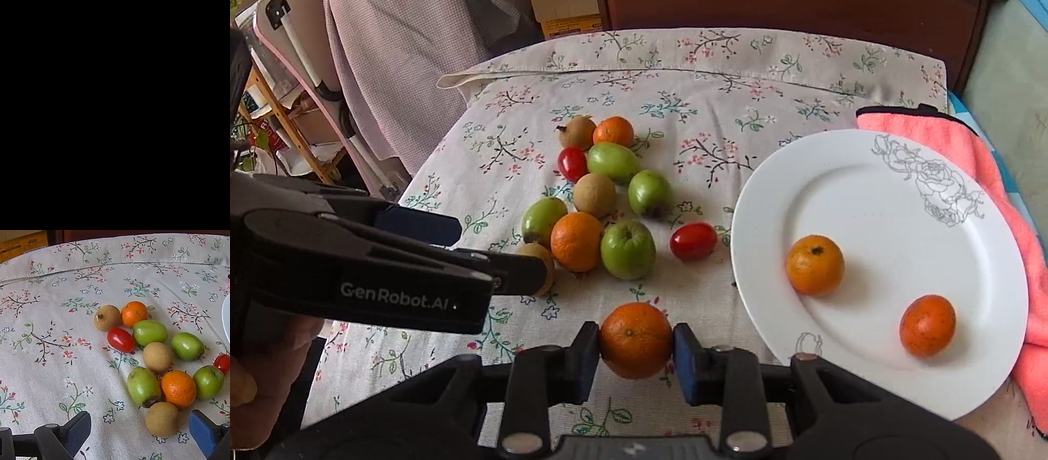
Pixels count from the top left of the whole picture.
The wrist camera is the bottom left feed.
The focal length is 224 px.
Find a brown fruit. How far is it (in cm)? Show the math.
Pixel: (161, 419)
Opposite edges: (144, 419), (177, 420)
Apparent span = √((177 - 144)² + (420 - 419)²) = 33 px
True span ≈ 2.6 cm
Distance = focal length × true span / apparent span = 224 × 2.6 / 33 = 17.6 cm
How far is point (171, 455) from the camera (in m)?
0.17
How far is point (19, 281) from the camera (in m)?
0.28
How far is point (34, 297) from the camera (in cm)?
26.1
